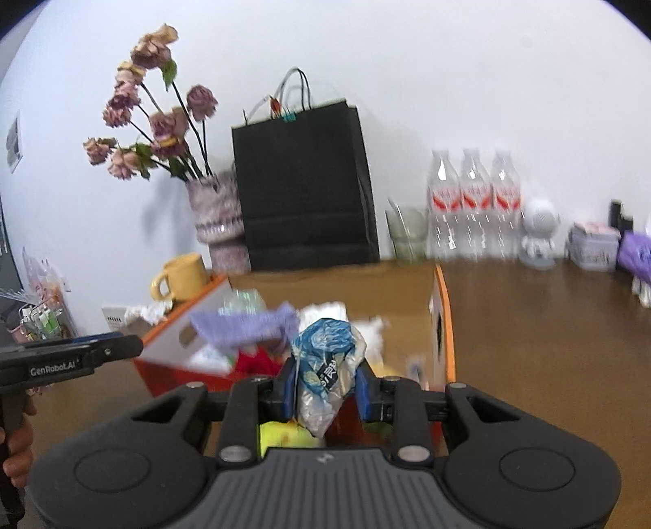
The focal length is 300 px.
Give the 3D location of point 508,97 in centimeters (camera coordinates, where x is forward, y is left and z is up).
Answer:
(42.7, -36.0, 39.0)

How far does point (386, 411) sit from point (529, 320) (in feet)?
1.21

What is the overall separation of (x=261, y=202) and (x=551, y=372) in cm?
55.6

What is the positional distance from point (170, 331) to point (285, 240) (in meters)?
0.30

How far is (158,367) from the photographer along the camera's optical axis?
0.27 meters

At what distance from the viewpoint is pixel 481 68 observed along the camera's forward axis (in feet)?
1.37

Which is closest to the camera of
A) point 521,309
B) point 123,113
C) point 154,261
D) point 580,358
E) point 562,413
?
point 562,413

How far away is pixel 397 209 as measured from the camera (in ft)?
1.97

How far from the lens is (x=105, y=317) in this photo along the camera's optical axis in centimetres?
114.2

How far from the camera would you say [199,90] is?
0.43 meters

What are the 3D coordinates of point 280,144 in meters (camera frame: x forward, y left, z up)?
(0.513, 0.087, 0.277)

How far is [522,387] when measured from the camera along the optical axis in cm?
25.1

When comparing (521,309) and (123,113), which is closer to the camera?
(521,309)

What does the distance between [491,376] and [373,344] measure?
133 millimetres

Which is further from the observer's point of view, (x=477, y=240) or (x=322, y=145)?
(x=477, y=240)

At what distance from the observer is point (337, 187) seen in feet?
1.67

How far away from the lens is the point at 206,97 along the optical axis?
43.8 centimetres

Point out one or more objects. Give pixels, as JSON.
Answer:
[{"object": "crumpled blue-and-clear plastic wrapper", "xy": [326, 366]}]
